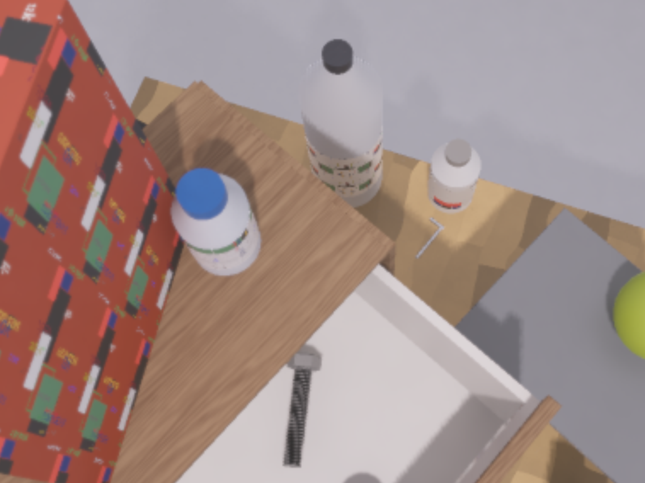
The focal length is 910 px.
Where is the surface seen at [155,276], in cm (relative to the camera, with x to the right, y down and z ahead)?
(-11.0, 2.3, 61.6)

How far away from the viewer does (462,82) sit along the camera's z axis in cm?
215.2

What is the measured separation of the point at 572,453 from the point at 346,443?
396 millimetres

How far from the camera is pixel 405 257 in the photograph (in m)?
1.127

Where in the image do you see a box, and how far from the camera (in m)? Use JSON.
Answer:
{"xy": [0, 247], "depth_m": 0.395}

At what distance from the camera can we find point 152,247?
23.45 inches

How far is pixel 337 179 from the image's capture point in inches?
41.82

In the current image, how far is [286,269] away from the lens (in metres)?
0.658

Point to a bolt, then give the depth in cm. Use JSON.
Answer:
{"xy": [298, 405], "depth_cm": 75.5}

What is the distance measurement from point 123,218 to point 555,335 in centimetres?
46.8

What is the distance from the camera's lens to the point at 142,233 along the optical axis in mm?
570

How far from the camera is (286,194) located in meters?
0.676

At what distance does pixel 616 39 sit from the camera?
216.5 cm

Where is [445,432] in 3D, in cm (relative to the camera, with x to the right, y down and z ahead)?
(10.2, 15.9, 75.8)
